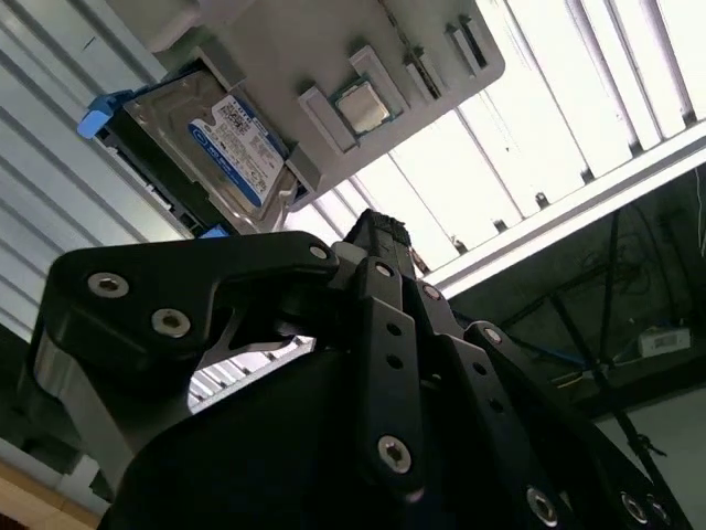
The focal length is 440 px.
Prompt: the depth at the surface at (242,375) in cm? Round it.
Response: about 51 centimeters

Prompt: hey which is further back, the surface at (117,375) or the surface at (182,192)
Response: the surface at (182,192)

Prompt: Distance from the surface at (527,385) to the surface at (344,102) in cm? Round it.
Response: about 27 centimeters

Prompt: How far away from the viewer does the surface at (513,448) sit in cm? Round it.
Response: about 7 centimeters

